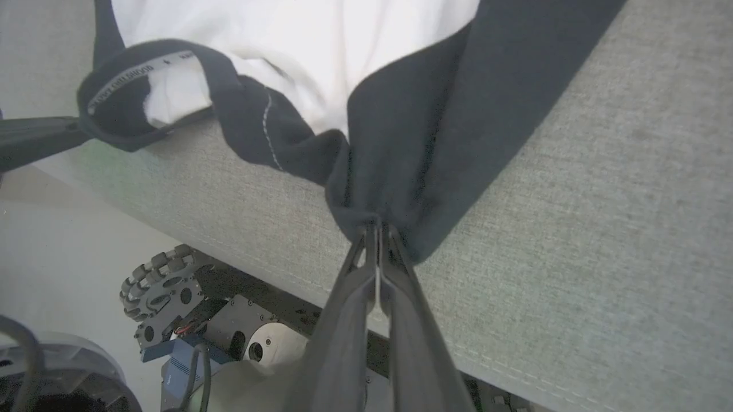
- What distance separates pixel (x=142, y=97) from the camera? [m]
= 0.168
- Depth of pixel (x=192, y=109) from the viewer? [m]
= 0.164
- How much distance separates the camera from pixel (x=563, y=166)? [m]
= 0.100
- Camera-wise, pixel (x=546, y=257) or pixel (x=110, y=35), which is closer?
= pixel (x=546, y=257)
- what is distance of pixel (x=244, y=182) to the camera
[m]
= 0.168
- Range to pixel (x=493, y=90)? [m]
= 0.107
- distance pixel (x=192, y=109) and pixel (x=244, y=182)
[m]
= 0.053
- How far do you reckon pixel (x=142, y=97) is from pixel (x=546, y=257)? [m]
= 0.232
